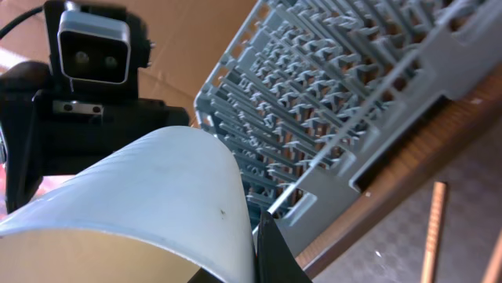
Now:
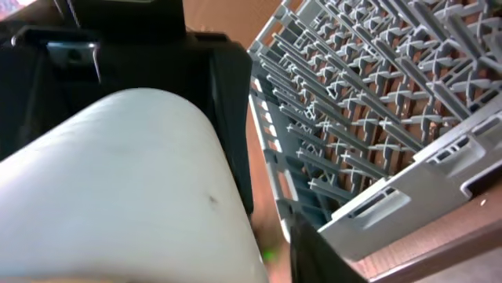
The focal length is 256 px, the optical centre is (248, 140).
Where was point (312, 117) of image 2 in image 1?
[255, 144]
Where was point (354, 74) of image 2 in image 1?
[283, 107]
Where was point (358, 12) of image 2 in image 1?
[284, 58]
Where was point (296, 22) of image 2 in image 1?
[236, 67]
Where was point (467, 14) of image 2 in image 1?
[349, 61]
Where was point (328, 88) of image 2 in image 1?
[265, 119]
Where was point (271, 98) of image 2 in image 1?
[221, 131]
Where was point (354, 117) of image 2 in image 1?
[286, 141]
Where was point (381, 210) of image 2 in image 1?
[299, 210]
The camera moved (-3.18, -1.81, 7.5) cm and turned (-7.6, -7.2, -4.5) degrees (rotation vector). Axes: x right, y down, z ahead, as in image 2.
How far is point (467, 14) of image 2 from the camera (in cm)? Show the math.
Match in image 1: (349, 61)
Lens distortion: small
Corrected for the turn = (349, 61) rotated by (7.6, 7.2, 4.5) degrees = (403, 26)
Shift in x = 403 - 467 = -64 px
Pixels from centre = 403 - 248 = 155 px
Depth = (focal length · move right - pixels from centre · move ahead) / shift = (256 · (-3.18) - 155 · 7.5) / (-64) = (-814.08 - 1162.5) / (-64) = -1976.58 / (-64) = 30.9 cm
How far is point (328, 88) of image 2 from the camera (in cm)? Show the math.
Match in image 1: (265, 119)
Lens distortion: small
Corrected for the turn = (265, 119) rotated by (7.6, 7.2, 4.5) degrees = (301, 86)
Shift in x = 301 - 328 = -27 px
Pixels from centre = 301 - 248 = 53 px
Depth = (focal length · move right - pixels from centre · move ahead) / shift = (256 · (-3.18) - 53 · 7.5) / (-27) = (-814.08 - 397.5) / (-27) = -1211.58 / (-27) = 44.9 cm
